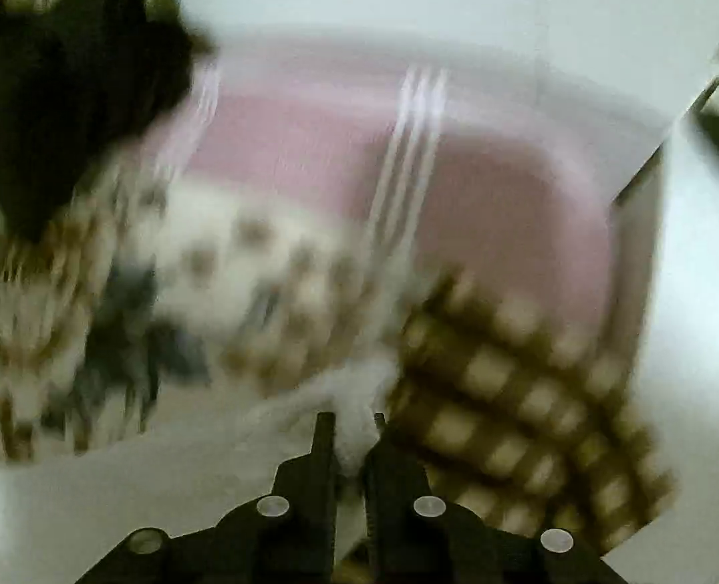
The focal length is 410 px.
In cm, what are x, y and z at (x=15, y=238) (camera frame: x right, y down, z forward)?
(-21.3, -3.7, 18.8)

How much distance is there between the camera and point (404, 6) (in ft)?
0.50

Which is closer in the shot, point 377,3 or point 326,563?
point 326,563

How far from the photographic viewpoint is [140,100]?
7.31 inches

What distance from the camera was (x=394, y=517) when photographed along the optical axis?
75mm

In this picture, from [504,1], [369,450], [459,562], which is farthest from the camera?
[504,1]

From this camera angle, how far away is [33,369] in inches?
6.41

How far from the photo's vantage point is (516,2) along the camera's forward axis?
13.1 cm

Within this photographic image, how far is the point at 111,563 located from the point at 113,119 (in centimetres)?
21.0

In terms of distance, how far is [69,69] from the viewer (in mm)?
149

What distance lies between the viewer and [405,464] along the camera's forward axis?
0.299 feet

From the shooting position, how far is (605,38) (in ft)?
0.41

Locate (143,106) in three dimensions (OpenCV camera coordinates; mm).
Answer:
(-118, -104, 188)

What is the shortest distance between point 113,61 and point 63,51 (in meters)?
0.03

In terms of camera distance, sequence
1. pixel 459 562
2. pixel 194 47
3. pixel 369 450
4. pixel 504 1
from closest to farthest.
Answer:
pixel 459 562
pixel 369 450
pixel 504 1
pixel 194 47

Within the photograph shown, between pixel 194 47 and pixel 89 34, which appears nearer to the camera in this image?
pixel 89 34

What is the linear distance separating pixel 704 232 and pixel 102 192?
298 millimetres

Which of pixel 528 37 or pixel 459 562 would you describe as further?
pixel 528 37

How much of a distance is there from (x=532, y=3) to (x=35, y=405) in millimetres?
299

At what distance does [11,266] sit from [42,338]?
0.220ft

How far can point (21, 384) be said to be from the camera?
162 millimetres

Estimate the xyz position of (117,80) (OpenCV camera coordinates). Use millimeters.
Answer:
(-126, -114, 169)

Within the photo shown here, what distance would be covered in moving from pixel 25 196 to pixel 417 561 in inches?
10.23
